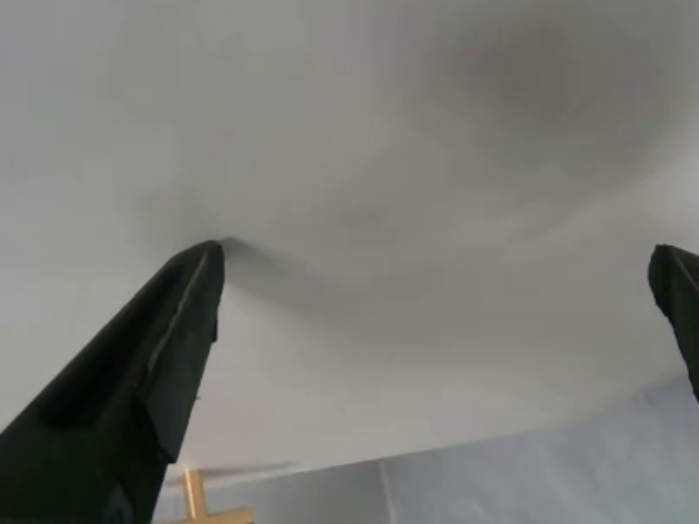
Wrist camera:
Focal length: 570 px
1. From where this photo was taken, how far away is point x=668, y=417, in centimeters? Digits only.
67.3
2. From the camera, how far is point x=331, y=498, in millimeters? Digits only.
907
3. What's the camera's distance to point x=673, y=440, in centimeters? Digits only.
66.6
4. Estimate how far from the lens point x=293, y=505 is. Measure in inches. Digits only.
33.8
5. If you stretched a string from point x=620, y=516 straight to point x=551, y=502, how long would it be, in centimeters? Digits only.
10.3
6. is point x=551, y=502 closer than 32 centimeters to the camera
Nope.
